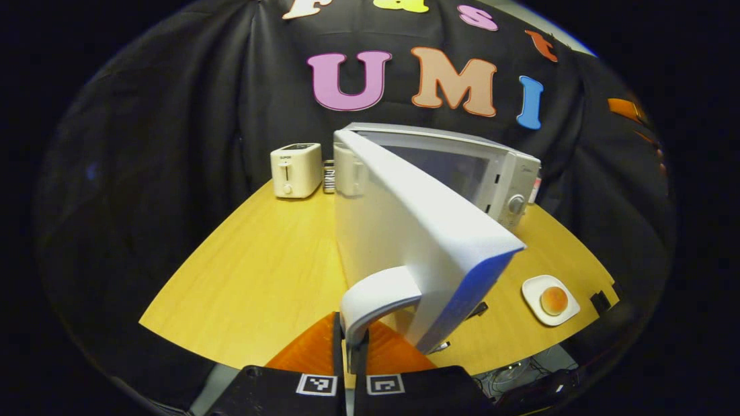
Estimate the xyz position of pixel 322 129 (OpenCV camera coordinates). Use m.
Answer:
(-0.179, -0.352, 0.774)

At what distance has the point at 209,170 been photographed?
0.608 meters

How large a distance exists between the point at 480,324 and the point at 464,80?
856 millimetres

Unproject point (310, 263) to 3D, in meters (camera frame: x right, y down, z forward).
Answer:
(-0.102, 0.110, 0.351)

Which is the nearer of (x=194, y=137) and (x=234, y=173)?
(x=194, y=137)

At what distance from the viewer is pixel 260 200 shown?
589 millimetres

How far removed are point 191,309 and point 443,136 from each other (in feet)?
1.784

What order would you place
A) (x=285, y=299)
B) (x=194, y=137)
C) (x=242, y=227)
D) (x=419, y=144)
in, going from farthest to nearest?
(x=194, y=137) → (x=242, y=227) → (x=419, y=144) → (x=285, y=299)

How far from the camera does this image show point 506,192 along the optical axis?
37.3cm

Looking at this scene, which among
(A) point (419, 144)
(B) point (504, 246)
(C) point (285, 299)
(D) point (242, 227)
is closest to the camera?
(B) point (504, 246)

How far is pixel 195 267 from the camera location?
29.2 cm

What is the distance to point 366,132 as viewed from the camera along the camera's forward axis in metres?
0.354

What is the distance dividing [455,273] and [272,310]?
278 millimetres

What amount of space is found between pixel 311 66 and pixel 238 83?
31.1 centimetres

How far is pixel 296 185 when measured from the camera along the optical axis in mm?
587

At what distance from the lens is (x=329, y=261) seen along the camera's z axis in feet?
1.189

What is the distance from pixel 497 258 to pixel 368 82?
81.0 cm

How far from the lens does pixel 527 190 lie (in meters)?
0.368

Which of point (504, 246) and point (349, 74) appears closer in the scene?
point (504, 246)

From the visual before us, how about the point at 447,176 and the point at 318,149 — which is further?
the point at 318,149

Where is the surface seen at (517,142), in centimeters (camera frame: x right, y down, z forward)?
(64.3, -33.6, 73.5)

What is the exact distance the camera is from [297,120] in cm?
75.0

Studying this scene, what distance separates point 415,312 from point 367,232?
96mm
